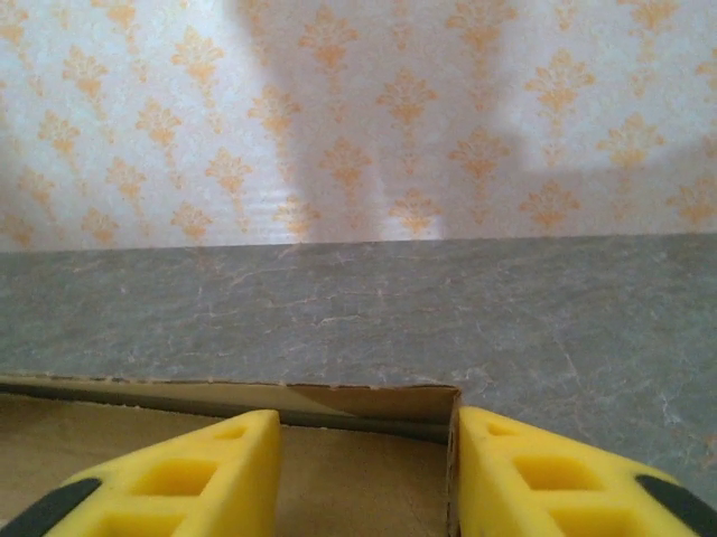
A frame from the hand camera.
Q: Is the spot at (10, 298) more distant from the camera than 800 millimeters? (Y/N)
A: N
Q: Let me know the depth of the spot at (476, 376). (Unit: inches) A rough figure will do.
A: Looks like 13 inches.
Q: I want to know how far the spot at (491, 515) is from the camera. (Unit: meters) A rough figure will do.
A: Roughly 0.07 meters from the viewpoint.
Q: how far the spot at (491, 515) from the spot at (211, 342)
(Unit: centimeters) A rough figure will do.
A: Around 36 centimeters, point to point.
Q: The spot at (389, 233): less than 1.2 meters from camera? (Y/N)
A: Y
